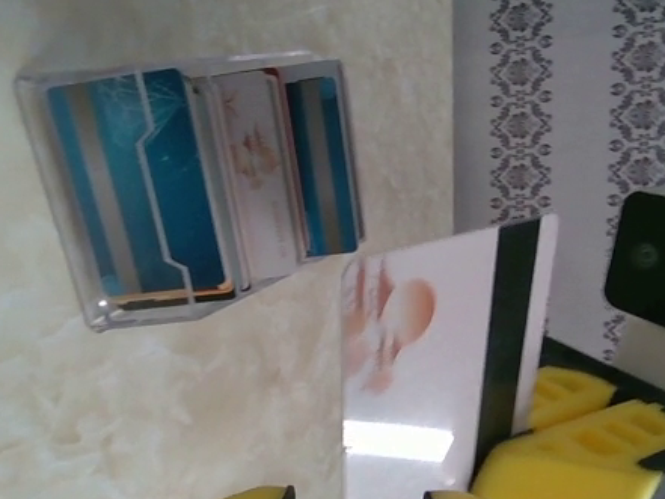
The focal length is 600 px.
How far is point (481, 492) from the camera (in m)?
0.136
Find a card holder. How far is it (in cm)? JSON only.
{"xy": [199, 178], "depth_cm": 23.2}
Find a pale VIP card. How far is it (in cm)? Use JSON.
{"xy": [255, 153], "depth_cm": 26.1}
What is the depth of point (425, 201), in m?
0.623
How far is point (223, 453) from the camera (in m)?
0.344
